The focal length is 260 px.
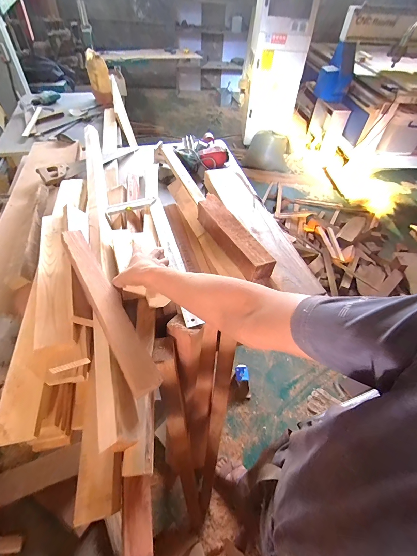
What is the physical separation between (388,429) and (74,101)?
2.300 m

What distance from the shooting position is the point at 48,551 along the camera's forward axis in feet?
3.298

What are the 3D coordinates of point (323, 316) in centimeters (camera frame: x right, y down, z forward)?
(11.5, 3.8, 26.2)

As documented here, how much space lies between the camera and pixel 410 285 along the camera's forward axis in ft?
6.320

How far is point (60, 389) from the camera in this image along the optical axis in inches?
21.27

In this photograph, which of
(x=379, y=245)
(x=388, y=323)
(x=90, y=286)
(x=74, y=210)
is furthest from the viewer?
(x=379, y=245)

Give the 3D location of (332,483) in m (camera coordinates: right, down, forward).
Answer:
(0.123, 0.204, 0.259)

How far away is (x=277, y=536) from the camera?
0.328m

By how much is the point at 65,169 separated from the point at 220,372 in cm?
104.4

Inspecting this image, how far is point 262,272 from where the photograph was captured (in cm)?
61.1

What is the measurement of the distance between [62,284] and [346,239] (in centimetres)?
210.2

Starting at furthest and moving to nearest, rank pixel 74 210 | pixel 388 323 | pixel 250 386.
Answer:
pixel 250 386
pixel 74 210
pixel 388 323

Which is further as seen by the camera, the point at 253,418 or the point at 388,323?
the point at 253,418

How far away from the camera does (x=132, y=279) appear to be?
1.716 feet

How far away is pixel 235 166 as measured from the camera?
132.1cm

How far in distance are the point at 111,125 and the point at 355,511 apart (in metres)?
1.802

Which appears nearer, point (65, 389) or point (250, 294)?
point (250, 294)

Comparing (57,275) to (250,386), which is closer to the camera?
(57,275)

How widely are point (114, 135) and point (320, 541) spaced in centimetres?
172.8

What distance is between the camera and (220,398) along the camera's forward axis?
72.5 cm

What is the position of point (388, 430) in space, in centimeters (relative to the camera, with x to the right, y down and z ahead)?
(14.7, 12.4, 21.2)

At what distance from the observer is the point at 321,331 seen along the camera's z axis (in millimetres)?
254

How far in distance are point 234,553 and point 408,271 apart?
2.070 m
